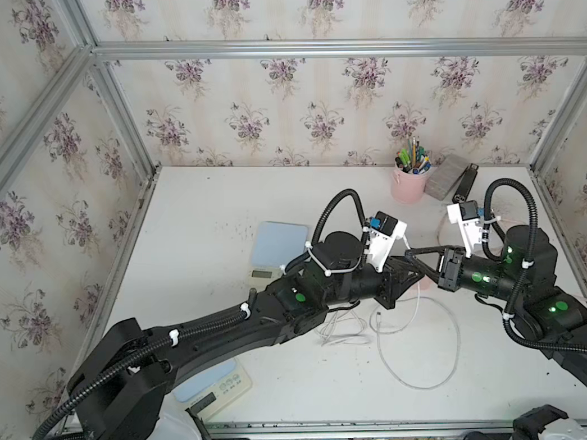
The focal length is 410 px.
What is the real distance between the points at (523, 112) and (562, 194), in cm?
26.1
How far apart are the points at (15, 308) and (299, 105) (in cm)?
76.4
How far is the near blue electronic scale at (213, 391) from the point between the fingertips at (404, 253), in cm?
46.4
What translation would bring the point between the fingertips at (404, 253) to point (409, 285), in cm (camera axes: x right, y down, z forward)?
0.4, 5.2, -2.0
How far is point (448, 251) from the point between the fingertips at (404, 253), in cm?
8.4
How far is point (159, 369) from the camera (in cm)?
42.3
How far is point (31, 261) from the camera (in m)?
0.788
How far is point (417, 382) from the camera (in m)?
0.832
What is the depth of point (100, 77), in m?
0.980
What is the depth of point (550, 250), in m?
0.556
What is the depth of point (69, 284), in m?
0.906
